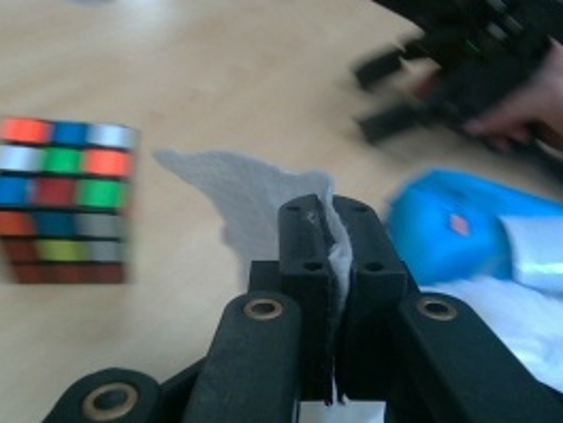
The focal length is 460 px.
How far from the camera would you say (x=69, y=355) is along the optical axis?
8.05 inches

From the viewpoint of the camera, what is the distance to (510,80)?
0.297m

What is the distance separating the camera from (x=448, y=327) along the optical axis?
0.068 metres

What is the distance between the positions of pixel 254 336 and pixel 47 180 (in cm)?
16.2

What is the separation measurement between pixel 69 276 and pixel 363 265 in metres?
0.185

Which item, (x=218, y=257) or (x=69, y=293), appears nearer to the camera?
(x=69, y=293)

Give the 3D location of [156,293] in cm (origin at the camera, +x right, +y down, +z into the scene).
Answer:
(-6.3, 4.2, 23.3)

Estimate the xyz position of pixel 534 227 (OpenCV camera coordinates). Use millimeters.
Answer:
(112, 7, 205)

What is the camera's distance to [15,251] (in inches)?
7.93

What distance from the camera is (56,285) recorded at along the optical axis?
0.739 feet

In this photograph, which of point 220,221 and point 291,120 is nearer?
point 220,221

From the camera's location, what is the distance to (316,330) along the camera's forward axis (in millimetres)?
81

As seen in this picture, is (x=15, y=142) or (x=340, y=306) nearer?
(x=340, y=306)

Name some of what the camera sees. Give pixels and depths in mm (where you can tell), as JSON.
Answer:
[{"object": "blue wipe pack", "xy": [519, 261], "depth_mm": 191}, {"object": "table", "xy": [222, 60], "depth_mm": 380}, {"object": "crumpled white wipe", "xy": [254, 193]}, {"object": "colour cube", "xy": [56, 197], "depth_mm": 190}]

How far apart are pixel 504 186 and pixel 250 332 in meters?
0.200

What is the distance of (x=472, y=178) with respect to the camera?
230 mm

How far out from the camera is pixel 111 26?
0.383 m

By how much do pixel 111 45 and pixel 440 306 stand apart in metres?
0.362
